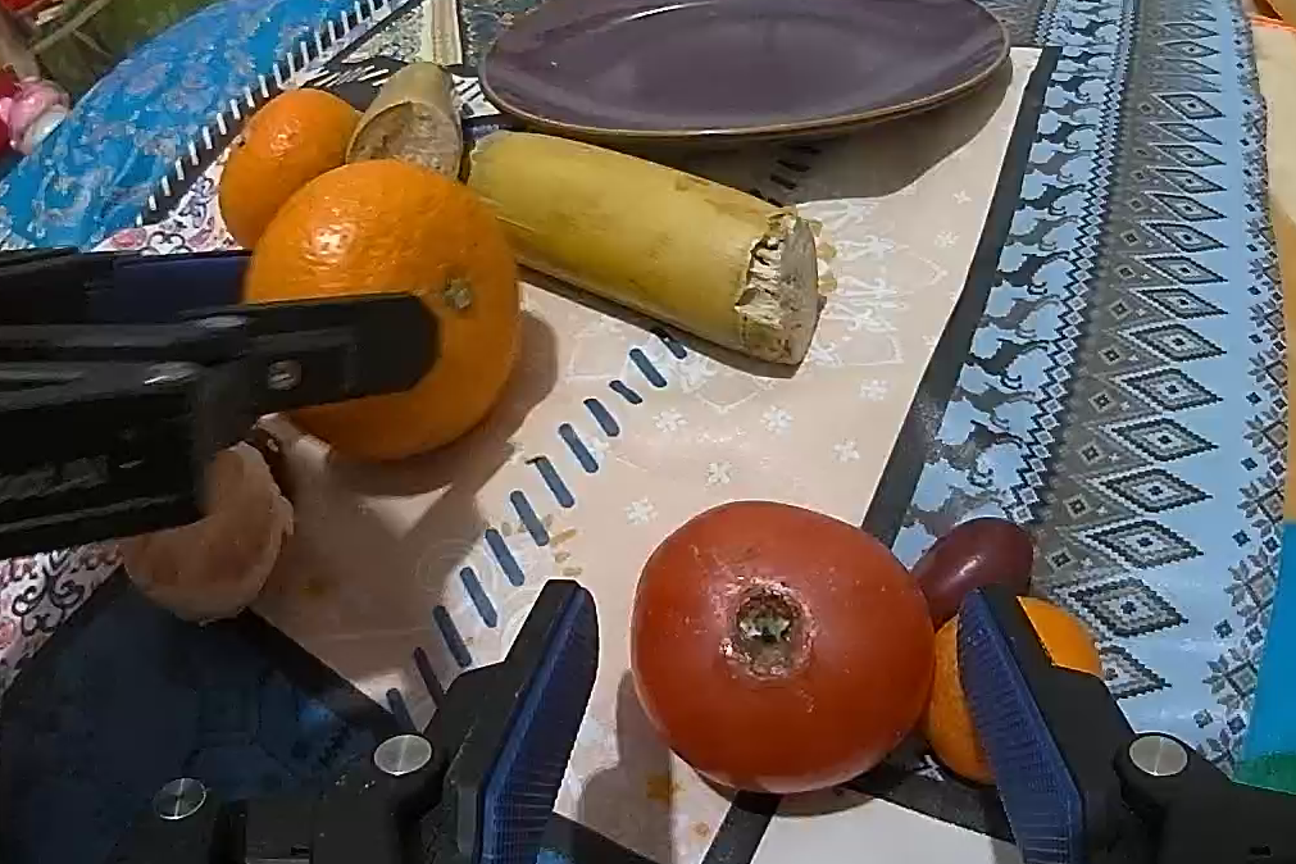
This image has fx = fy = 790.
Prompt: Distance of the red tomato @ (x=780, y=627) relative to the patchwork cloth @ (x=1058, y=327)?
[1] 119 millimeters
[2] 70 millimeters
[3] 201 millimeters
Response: 1

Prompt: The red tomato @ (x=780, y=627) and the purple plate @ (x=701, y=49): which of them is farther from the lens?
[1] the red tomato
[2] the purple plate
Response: 2

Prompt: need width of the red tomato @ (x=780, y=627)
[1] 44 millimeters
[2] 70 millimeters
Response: 1

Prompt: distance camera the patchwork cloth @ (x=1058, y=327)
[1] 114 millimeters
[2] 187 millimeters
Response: 2

